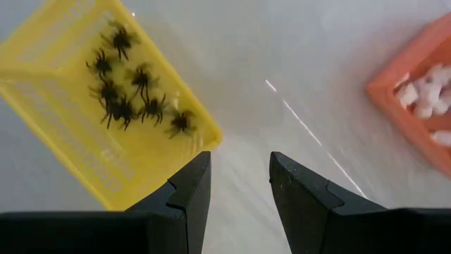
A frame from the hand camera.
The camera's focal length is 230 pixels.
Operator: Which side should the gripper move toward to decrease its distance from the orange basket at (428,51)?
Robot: right
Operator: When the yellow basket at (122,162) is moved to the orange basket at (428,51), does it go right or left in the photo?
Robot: right
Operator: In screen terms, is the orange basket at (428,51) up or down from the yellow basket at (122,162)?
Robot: up
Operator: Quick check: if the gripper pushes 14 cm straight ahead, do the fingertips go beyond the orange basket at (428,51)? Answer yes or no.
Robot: yes
